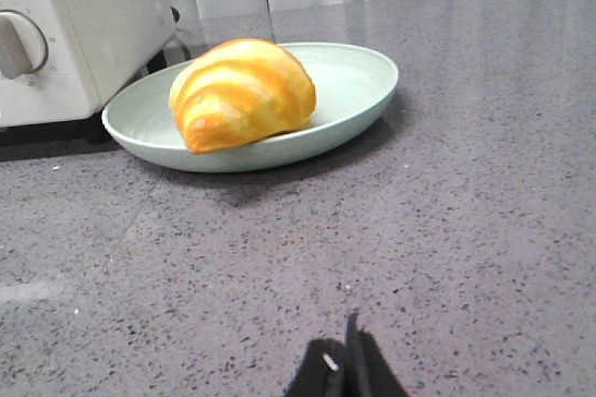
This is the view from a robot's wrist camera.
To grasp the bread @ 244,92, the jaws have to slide left.
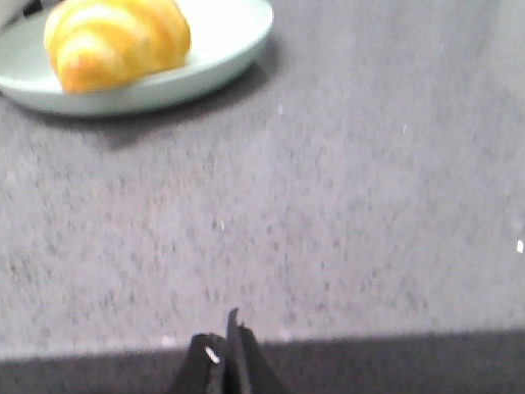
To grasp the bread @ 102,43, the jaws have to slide left.
